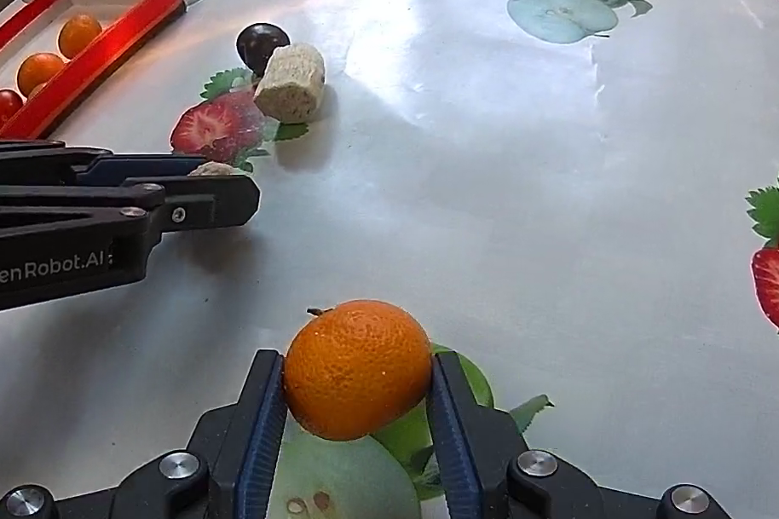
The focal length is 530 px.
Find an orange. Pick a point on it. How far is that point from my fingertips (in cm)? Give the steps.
Where the fingertips would meet: pixel (356, 375), depth: about 12.9 cm
Orange: pixel (355, 368), depth: about 10.4 cm
Ahead = object depth - fingertip depth = 10.4 - 12.9 = -2.5 cm
Right of the fingertips: about 0.0 cm
Down from the fingertips: about -0.9 cm
Total distance = sqrt(ahead^2 + right^2 + down^2) = sqrt((-2.5)^2 + 0.0^2 + (-0.9)^2) = 2.7 cm
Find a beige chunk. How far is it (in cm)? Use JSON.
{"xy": [289, 91], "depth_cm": 21.7}
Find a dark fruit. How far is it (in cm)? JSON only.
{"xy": [256, 45], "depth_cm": 25.1}
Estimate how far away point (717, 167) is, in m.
0.17
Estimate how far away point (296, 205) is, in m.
0.21
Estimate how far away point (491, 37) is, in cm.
24.4
